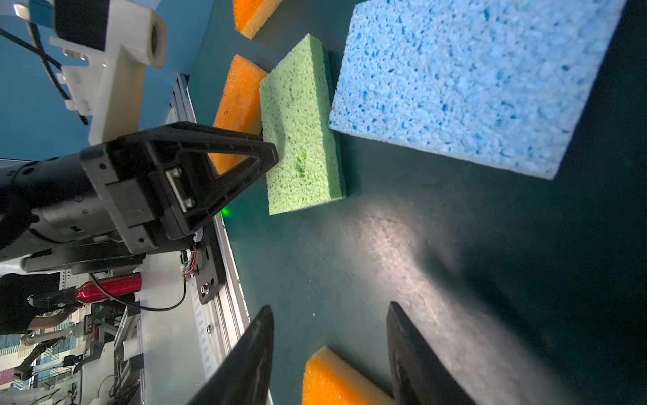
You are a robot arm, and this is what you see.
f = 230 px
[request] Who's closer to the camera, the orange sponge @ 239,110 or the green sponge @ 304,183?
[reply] green sponge
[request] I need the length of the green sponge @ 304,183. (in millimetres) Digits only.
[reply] 117
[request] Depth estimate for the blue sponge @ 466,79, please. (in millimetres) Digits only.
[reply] 105
